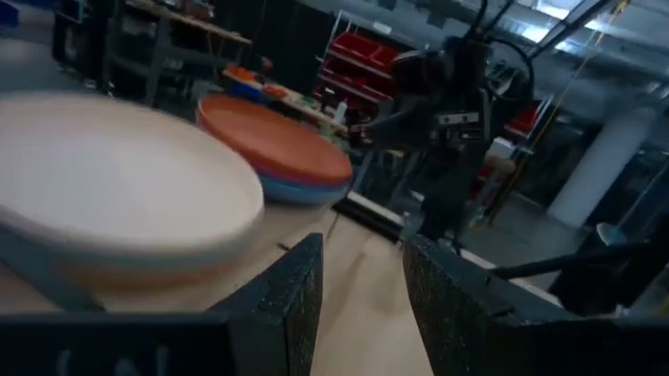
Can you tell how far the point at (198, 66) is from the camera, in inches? 158.5
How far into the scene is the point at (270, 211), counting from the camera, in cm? 35.3
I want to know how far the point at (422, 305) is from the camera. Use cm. 8.9
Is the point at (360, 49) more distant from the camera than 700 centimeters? Nope
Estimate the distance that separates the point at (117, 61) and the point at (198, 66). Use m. 0.822
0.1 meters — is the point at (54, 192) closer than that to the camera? Nope
